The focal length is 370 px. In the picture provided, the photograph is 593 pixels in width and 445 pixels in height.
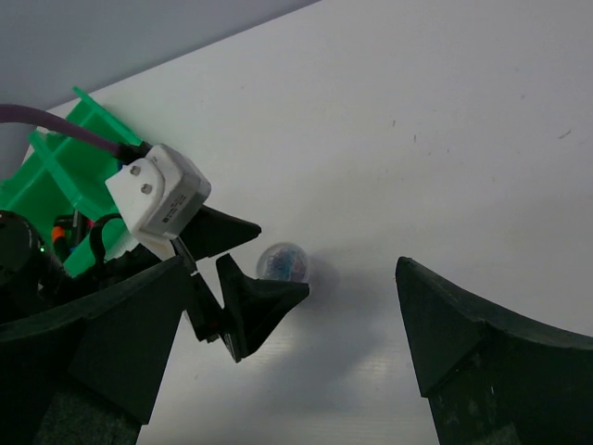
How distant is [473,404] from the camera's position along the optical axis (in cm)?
8.1

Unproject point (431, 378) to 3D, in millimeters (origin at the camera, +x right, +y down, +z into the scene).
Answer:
(38, 48, 108)

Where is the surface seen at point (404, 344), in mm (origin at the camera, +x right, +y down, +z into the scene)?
(95, 118, 344)

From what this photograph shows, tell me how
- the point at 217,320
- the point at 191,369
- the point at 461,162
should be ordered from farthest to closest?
1. the point at 191,369
2. the point at 461,162
3. the point at 217,320

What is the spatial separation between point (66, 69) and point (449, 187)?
0.814 meters

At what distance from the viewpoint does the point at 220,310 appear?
26.7 cm

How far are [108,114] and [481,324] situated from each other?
63.6 cm

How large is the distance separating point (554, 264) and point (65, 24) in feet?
2.793

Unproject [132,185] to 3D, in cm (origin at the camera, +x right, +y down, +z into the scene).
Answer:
(-9.6, -1.9, 20.1)

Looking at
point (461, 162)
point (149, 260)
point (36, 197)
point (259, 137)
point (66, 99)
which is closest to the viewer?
point (149, 260)

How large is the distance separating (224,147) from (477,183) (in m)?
0.358

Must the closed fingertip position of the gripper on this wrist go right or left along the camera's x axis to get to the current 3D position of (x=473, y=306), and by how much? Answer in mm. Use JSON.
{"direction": "right", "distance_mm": 49}

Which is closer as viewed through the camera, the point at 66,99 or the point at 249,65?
the point at 249,65

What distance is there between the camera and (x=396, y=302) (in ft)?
1.190

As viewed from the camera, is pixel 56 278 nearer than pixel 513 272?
Yes

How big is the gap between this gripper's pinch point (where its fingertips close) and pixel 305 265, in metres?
0.219

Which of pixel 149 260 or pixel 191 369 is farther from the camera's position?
pixel 191 369

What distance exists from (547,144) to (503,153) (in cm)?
4.1

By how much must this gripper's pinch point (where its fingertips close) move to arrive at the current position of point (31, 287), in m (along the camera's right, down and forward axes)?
(-0.128, 0.014, 0.027)

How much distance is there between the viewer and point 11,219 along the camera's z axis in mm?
183

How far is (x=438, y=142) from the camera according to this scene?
415mm

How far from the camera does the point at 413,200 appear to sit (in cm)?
39.9

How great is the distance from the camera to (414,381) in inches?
12.92

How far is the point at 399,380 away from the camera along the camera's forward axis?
33.3 centimetres

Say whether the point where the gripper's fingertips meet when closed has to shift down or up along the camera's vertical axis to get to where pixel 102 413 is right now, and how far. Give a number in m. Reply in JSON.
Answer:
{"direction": "down", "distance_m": 0.029}

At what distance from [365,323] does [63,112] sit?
2.762ft

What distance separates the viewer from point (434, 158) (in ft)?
1.342
